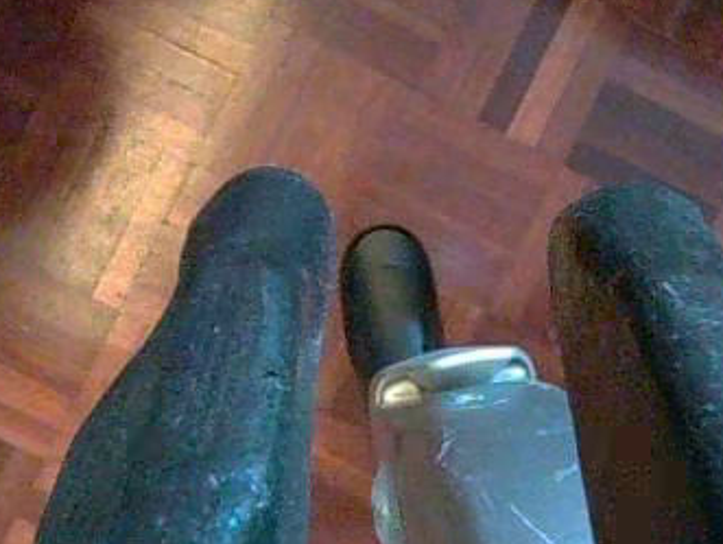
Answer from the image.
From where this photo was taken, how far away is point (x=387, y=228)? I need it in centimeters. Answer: approx. 66.4cm
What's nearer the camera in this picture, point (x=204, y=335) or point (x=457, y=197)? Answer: point (x=204, y=335)
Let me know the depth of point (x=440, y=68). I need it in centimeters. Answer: approx. 65.3cm
